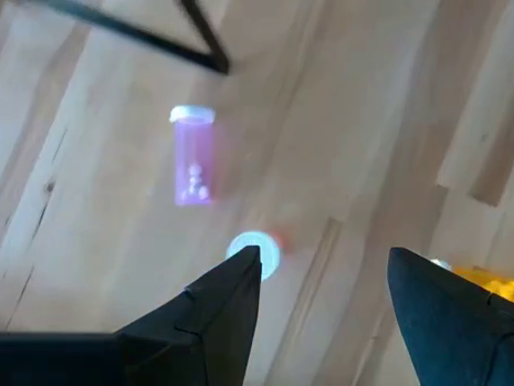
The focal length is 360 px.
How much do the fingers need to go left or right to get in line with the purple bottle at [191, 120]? From here, 8.6 cm left.
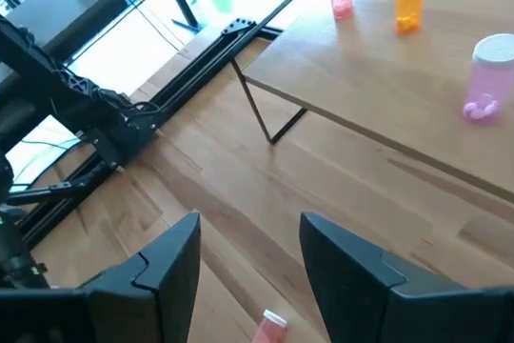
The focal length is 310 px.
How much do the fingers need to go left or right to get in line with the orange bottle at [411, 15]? From here, 17.5 cm right.
